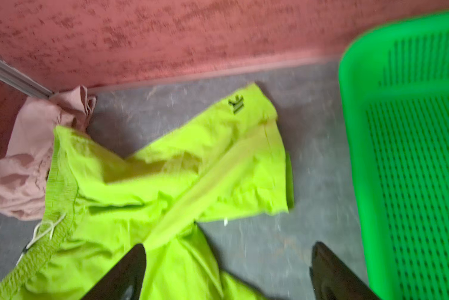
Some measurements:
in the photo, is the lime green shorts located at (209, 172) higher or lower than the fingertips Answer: Higher.
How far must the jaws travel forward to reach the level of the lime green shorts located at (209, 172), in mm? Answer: Around 193 mm.
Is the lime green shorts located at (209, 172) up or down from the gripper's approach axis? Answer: Down.
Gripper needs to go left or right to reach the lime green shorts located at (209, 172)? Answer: Left.
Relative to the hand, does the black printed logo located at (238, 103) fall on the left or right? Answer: Right.
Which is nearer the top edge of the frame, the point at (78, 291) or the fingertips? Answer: The fingertips.
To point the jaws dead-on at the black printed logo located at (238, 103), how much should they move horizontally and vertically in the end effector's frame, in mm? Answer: 29 mm to the right; 28 mm down.
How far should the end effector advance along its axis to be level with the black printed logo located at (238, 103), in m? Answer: Around 0.314 m.
